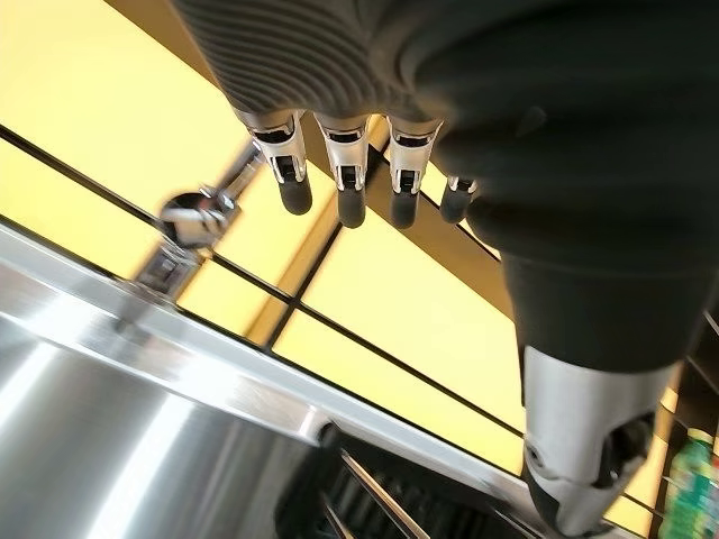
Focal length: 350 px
<question>What's the z-distance of the spot at pixel (x=88, y=79) from the camera?
Options: 24.4 inches | 96.2 inches | 60.9 inches | 38.6 inches</question>
<answer>24.4 inches</answer>
<question>Which sits in front relative to the camera, the spot at pixel (x=675, y=20) or the spot at pixel (x=588, y=446)?
Options: the spot at pixel (x=675, y=20) | the spot at pixel (x=588, y=446)</question>
<answer>the spot at pixel (x=675, y=20)</answer>
<question>In this picture, how far from the camera is the spot at pixel (x=690, y=83)?
Options: 1.6 inches | 1.1 inches</question>
<answer>1.6 inches</answer>
<question>I want to know how far the spot at pixel (x=646, y=126) is from the camera.
Options: 0.2 inches | 1.7 inches | 0.5 inches | 0.9 inches</question>
<answer>1.7 inches</answer>
<question>camera to the spot at pixel (x=82, y=117) distance pls
Options: 196.3 inches | 98.1 inches | 24.5 inches | 49.0 inches</question>
<answer>24.5 inches</answer>
<question>In this picture, how far from the camera is the spot at pixel (x=677, y=339)?
Options: 2.4 inches | 1.4 inches</question>
<answer>2.4 inches</answer>
<question>Quick check: how far is the spot at pixel (x=588, y=446) from the spot at pixel (x=677, y=339)?
Options: 3.3 inches | 2.3 inches | 1.6 inches | 1.2 inches</question>
<answer>1.2 inches</answer>
